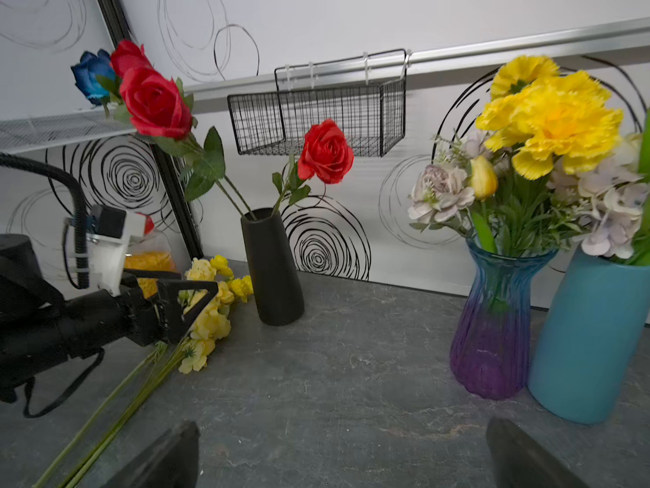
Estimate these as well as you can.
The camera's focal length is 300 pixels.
Q1. hmm, the plain teal vase located at column 594, row 340... left of my hand or right?
A1. right

Q2. How far must you still advance to be level with the plain teal vase located at column 594, row 340 in mm? Leave out the unit.
A2. 203

